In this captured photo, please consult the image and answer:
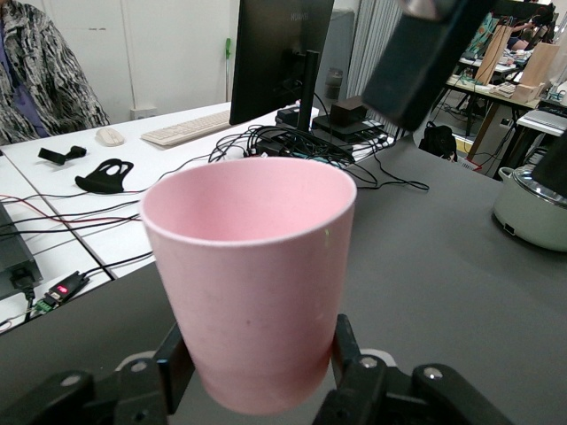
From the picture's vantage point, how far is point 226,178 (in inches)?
5.66

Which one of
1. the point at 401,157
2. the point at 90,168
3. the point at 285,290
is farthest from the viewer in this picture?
the point at 401,157

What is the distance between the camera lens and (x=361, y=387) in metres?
0.10

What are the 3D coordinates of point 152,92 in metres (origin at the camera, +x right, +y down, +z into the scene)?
(-0.897, -0.832, 2.293)

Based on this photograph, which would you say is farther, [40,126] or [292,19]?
[40,126]

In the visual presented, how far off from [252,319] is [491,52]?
286.9 cm

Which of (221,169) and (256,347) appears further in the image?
(221,169)

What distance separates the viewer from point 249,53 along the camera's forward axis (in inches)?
33.56

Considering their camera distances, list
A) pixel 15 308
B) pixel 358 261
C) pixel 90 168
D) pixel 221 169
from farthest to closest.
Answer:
1. pixel 90 168
2. pixel 358 261
3. pixel 15 308
4. pixel 221 169

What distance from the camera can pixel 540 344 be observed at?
24.87 inches

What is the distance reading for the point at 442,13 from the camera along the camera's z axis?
14.6cm

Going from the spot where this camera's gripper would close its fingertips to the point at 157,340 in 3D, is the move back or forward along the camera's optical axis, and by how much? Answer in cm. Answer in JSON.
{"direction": "forward", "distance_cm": 37.9}

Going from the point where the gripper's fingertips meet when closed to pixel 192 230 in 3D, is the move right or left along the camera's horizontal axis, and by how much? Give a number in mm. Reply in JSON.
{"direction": "left", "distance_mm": 27}

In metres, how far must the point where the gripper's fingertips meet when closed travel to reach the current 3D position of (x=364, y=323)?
0.50

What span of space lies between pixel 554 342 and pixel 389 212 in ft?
1.46

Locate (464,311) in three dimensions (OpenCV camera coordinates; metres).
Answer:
(0.354, 0.188, 0.676)

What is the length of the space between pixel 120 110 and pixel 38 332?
198.7 centimetres

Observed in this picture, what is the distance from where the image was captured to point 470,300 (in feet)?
2.30

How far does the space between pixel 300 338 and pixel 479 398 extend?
5.3 centimetres

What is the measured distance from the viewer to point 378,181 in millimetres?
1074

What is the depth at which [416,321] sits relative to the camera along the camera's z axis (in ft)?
2.10

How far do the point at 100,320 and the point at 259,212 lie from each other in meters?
0.53

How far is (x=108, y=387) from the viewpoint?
10.9 centimetres

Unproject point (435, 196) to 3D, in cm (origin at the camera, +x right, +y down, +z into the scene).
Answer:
(45.4, -6.2, 104.3)

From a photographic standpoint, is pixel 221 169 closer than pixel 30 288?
Yes

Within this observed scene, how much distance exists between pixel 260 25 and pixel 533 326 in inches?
35.28

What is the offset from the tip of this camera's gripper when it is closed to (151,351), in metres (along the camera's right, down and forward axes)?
(-0.199, 0.148, 0.364)
